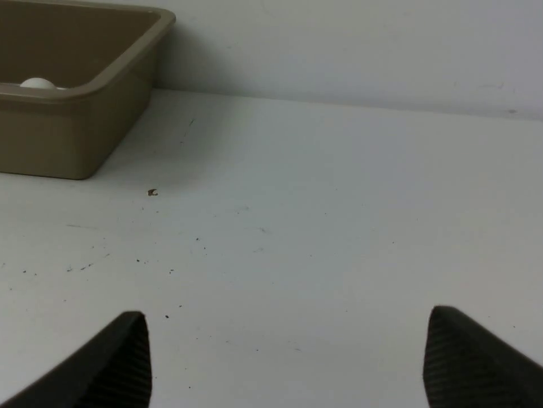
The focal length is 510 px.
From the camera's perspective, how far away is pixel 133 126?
52.7cm

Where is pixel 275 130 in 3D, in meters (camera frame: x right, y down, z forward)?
(0.004, -0.076, 0.535)

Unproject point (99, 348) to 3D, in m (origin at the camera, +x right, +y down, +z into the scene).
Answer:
(-0.032, 0.027, 0.095)

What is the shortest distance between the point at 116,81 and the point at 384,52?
0.305 meters

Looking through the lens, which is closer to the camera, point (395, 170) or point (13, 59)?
point (395, 170)

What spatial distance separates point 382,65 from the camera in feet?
1.888

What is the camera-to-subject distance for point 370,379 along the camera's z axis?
0.290 m

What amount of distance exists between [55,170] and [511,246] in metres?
0.371

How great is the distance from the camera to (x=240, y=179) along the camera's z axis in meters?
0.455

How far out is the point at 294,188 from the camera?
44.7 cm

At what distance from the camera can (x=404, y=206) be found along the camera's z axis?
1.420ft

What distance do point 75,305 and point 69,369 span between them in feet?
0.842

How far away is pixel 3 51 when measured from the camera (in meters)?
0.571

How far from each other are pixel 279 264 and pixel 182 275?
0.068 metres

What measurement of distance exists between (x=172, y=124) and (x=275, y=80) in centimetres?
13.8

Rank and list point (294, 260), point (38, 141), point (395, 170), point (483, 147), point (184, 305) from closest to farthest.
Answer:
point (184, 305) < point (294, 260) < point (38, 141) < point (395, 170) < point (483, 147)

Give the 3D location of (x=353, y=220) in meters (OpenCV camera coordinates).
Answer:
(0.066, 0.013, 0.413)

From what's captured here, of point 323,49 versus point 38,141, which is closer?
point 38,141

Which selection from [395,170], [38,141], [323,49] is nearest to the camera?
[38,141]

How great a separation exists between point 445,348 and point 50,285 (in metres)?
0.295

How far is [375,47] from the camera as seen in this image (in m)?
0.564

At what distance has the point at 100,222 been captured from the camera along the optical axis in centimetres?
39.6

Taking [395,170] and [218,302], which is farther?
[395,170]
